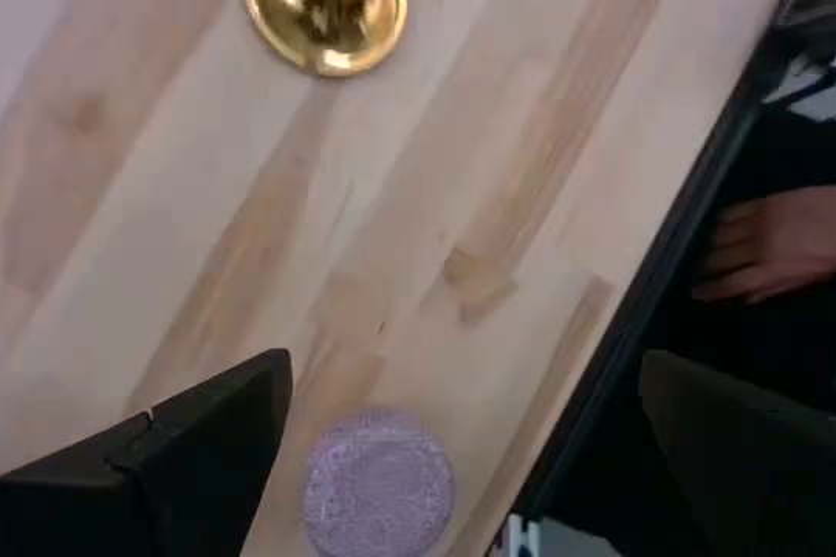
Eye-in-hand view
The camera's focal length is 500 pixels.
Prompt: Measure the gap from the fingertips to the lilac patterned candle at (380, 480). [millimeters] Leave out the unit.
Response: 129

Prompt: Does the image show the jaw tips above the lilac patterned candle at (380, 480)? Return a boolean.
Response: true

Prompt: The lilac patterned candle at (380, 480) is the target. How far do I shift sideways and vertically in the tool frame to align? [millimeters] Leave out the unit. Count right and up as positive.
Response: [-29, -99]

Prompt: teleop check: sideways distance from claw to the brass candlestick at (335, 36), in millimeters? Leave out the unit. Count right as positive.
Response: -49

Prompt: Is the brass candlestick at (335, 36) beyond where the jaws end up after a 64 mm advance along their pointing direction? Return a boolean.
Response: true

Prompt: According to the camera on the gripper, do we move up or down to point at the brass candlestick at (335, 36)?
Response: up

